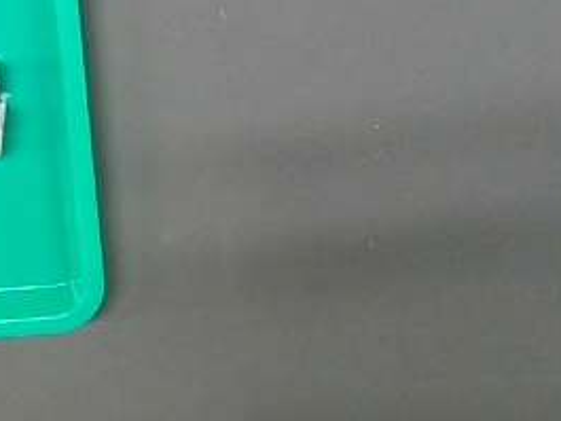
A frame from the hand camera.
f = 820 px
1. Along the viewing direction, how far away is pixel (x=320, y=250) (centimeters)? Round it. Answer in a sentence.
Looking through the camera, pixel (x=320, y=250) is about 61 cm away.
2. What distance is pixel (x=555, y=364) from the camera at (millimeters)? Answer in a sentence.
The camera sees pixel (x=555, y=364) at a depth of 670 mm.
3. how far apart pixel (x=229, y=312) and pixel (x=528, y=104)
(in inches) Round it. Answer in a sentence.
The segment joining pixel (x=229, y=312) and pixel (x=528, y=104) has a length of 10 in.
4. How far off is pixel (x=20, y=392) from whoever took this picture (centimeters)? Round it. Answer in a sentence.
The estimated depth of pixel (x=20, y=392) from the camera is 60 cm.
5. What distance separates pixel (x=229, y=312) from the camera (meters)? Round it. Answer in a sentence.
The z-distance from the camera to pixel (x=229, y=312) is 0.61 m.
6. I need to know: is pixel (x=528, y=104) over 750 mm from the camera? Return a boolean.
false
